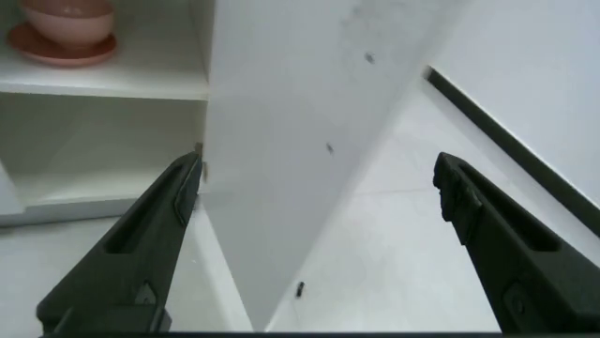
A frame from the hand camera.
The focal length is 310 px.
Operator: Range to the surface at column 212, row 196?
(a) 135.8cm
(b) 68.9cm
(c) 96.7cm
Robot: (b) 68.9cm
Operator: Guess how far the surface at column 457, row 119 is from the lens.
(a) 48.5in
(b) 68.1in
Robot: (b) 68.1in
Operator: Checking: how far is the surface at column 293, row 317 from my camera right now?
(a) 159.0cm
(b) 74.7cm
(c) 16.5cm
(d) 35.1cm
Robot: (b) 74.7cm
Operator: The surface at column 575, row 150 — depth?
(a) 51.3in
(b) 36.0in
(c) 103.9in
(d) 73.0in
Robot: (a) 51.3in
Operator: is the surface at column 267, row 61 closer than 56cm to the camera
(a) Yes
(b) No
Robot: (a) Yes
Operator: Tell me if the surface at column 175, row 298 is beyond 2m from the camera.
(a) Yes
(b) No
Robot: (b) No
